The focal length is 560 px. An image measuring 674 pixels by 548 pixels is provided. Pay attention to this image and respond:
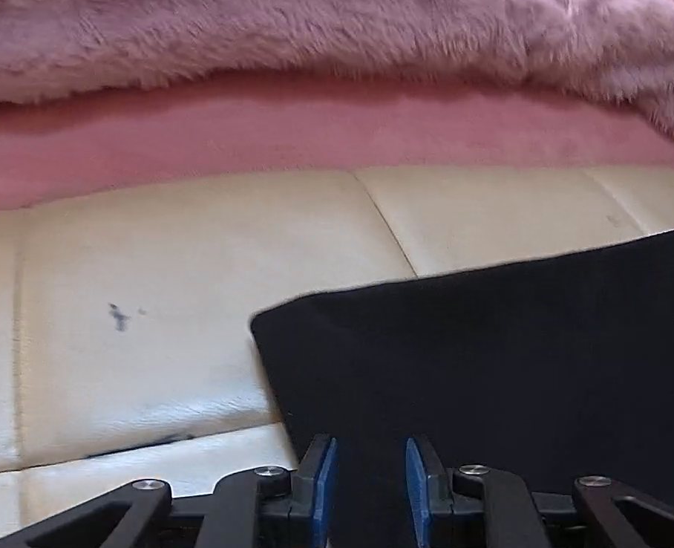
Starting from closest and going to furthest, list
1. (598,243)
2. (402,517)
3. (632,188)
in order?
(402,517) → (598,243) → (632,188)

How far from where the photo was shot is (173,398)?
0.741 ft

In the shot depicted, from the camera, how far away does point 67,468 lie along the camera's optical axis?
0.641ft

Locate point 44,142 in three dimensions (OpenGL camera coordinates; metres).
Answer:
(-0.188, 0.086, -0.313)

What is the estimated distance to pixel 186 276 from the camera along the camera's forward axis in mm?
272

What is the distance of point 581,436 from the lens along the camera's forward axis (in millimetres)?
202

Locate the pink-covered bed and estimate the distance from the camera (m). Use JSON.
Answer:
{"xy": [227, 6], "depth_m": 0.334}

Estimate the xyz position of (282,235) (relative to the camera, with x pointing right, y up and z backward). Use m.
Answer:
(-0.030, 0.021, -0.302)

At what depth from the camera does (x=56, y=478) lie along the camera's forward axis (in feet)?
0.628

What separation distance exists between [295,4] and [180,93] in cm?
9.8

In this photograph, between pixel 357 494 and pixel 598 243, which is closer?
pixel 357 494

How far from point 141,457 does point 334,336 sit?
0.100 meters

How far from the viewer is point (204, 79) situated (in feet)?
1.184

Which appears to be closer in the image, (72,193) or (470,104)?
(72,193)

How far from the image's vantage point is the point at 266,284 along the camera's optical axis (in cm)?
27.6

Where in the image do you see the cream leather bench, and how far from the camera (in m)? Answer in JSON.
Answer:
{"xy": [79, 303], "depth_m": 0.250}

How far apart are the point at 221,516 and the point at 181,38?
1.064 feet

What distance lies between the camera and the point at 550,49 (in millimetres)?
433

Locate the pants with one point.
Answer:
(598,370)

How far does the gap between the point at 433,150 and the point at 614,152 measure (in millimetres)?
192
